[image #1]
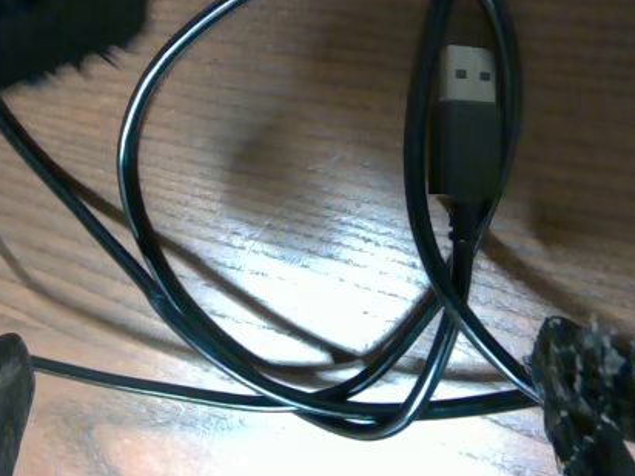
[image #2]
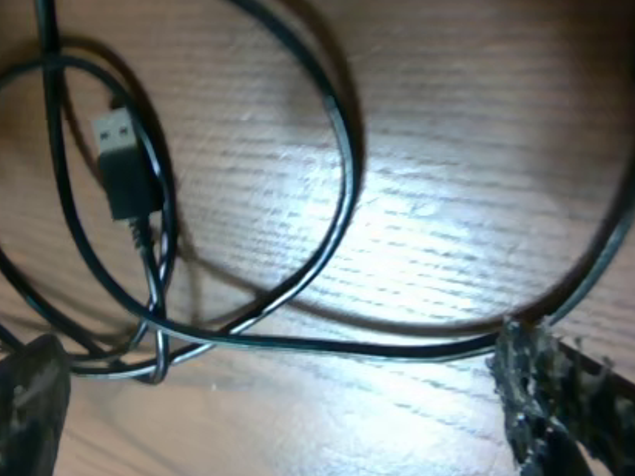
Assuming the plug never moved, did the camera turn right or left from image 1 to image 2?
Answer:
right
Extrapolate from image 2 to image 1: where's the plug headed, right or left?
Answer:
right
